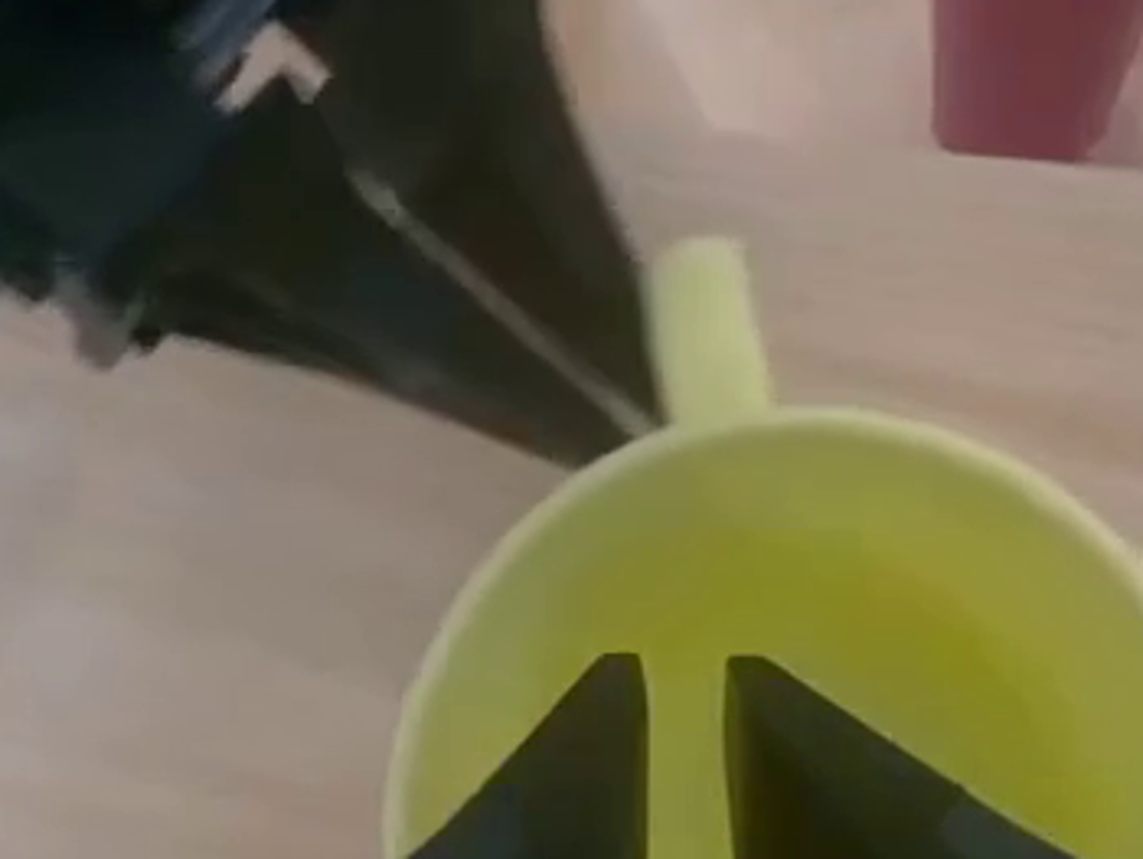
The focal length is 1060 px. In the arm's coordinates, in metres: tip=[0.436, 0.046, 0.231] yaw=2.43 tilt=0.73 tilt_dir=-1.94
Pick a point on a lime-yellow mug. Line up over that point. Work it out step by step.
Lime-yellow mug: pixel (834, 540)
Spot straight below the gripper: (808, 787)
Error right in the image: about 0.014 m
Error up in the image: about 0.022 m
Image right, in the arm's axes = (cos(yaw), sin(yaw)) = (cos(2.43), sin(2.43)) = (-0.757, 0.653)
Image up, in the arm's axes = (-sin(yaw), cos(yaw)) = (-0.653, -0.757)
Move = error right * image right + error up * image up = 0.014 * (-0.757, 0.653) + 0.022 * (-0.653, -0.757) = (-0.025, -0.008) m
Goal = tip + move = (0.436, 0.046) + (-0.025, -0.008) = (0.411, 0.038) m
Distance to move = sqrt((-0.025)^2 + (-0.008)^2) = 0.026 m
Lined up to begin with (within 0.02 m)? 0.026 >= 0.02, so no
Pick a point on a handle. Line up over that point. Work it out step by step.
Handle: pixel (703, 341)
Spot straight below the gripper: (808, 787)
Error right in the image: about -0.001 m
Error up in the image: about 0.048 m
Image right, in the arm's axes = (cos(yaw), sin(yaw)) = (cos(2.43), sin(2.43)) = (-0.757, 0.653)
Image up, in the arm's axes = (-sin(yaw), cos(yaw)) = (-0.653, -0.757)
Move = error right * image right + error up * image up = -0.001 * (-0.757, 0.653) + 0.048 * (-0.653, -0.757) = (-0.031, -0.037) m
Goal = tip + move = (0.436, 0.046) + (-0.031, -0.037) = (0.405, 0.009) m
Distance to move = sqrt((-0.031)^2 + (-0.037)^2) = 0.048 m
Lined up to begin with (within 0.02 m)? 0.048 >= 0.02, so no
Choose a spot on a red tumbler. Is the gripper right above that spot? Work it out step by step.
Red tumbler: pixel (1043, 11)
Spot straight below the gripper: (808, 787)
Error right in the image: about 0.072 m
Error up in the image: about 0.211 m
Image right, in the arm's axes = (cos(yaw), sin(yaw)) = (cos(2.43), sin(2.43)) = (-0.757, 0.653)
Image up, in the arm's axes = (-sin(yaw), cos(yaw)) = (-0.653, -0.757)
Move = error right * image right + error up * image up = 0.072 * (-0.757, 0.653) + 0.211 * (-0.653, -0.757) = (-0.192, -0.113) m
Goal = tip + move = (0.436, 0.046) + (-0.192, -0.113) = (0.244, -0.067) m
Distance to move = sqrt((-0.192)^2 + (-0.113)^2) = 0.223 m
Lined up (within 0.02 m)? 0.223 >= 0.02, so no
